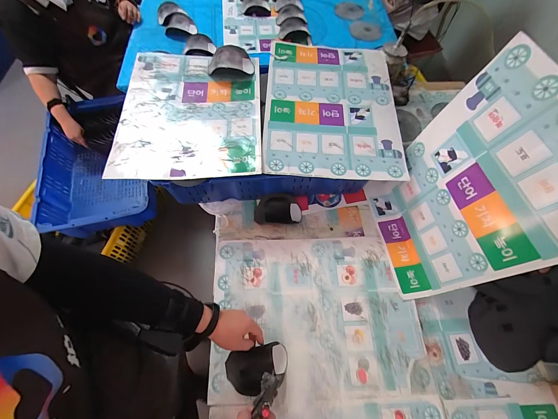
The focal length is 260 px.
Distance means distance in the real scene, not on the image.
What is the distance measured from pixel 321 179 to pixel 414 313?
42.9cm

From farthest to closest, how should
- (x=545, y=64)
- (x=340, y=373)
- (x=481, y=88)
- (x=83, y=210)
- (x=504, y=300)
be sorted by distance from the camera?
(x=83, y=210) → (x=504, y=300) → (x=340, y=373) → (x=481, y=88) → (x=545, y=64)

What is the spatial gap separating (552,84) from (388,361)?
647 mm

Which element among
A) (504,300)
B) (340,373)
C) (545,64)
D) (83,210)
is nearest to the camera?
(545,64)

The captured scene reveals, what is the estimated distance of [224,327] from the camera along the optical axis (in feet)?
1.677

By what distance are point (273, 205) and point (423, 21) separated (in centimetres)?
178.6

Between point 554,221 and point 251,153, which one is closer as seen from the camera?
point 554,221

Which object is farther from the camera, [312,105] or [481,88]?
[312,105]

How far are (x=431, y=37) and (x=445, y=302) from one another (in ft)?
6.011

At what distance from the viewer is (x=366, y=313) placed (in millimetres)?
683

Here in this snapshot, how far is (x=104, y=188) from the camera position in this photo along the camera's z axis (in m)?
1.217

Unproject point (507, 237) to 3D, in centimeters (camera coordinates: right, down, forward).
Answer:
(45.3, 5.6, 51.7)

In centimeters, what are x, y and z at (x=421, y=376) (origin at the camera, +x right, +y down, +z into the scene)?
(34.5, 40.5, 63.0)

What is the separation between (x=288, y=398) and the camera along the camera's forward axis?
604 mm

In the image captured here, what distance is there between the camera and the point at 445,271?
650 millimetres

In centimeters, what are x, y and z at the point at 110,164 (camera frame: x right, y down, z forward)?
(-41.9, -11.2, 64.8)

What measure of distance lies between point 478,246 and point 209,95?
805mm

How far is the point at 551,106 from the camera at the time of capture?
45.1 centimetres

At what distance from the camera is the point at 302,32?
46.02 inches

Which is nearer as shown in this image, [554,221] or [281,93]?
[554,221]

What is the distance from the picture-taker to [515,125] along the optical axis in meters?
0.499

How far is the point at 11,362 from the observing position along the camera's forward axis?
0.730 feet

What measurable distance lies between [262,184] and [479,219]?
505 millimetres
